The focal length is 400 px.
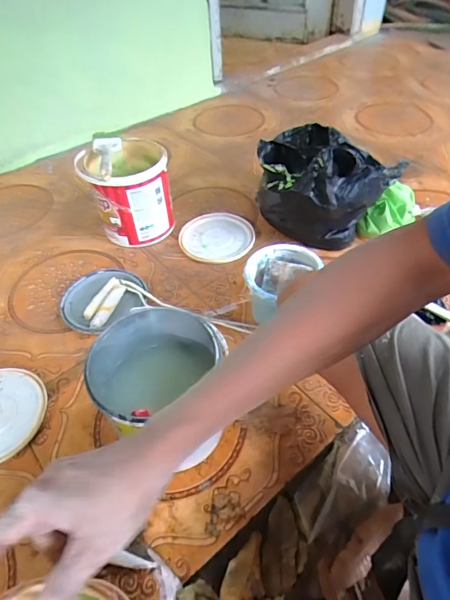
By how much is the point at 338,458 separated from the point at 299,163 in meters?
0.633

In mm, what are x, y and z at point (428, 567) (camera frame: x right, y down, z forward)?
(183, 240, 359)

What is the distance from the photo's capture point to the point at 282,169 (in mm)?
817

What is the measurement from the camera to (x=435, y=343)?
0.461 metres

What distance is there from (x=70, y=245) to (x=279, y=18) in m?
1.879

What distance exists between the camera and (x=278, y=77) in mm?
1681

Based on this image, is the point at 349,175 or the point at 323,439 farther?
the point at 349,175

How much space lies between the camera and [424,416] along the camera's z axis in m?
0.434

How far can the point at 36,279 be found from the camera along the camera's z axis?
0.919 m

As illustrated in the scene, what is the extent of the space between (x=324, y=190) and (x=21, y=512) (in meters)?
0.736

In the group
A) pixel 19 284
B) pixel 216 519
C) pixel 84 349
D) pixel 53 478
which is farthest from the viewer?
pixel 19 284

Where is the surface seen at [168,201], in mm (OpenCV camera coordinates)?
(-137, -238, 964)

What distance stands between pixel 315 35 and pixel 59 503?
234.0 cm

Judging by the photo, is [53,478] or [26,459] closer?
[53,478]

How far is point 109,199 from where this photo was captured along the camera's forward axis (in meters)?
0.879

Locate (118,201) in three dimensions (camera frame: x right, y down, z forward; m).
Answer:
(-0.235, -0.216, 0.879)

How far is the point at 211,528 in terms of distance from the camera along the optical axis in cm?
56.3

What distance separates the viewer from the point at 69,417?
0.680 metres

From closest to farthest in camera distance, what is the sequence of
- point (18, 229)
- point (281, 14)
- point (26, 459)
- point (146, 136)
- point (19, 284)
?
point (26, 459)
point (19, 284)
point (18, 229)
point (146, 136)
point (281, 14)

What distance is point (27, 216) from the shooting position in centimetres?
110.2

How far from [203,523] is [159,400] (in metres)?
0.189

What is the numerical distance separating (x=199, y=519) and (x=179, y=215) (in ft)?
2.399

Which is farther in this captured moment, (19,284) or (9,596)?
(19,284)
